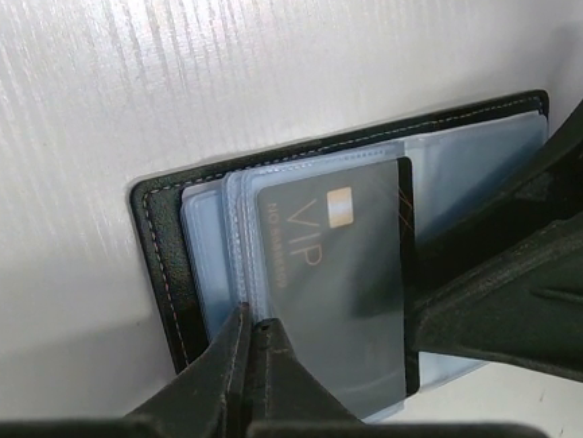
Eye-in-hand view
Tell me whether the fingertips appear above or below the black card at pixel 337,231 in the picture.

below

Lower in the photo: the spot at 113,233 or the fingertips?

the fingertips

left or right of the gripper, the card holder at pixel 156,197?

left

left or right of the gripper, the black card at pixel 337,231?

right

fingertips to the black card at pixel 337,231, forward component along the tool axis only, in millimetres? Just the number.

26

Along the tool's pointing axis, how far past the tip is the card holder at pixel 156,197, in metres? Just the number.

0.020

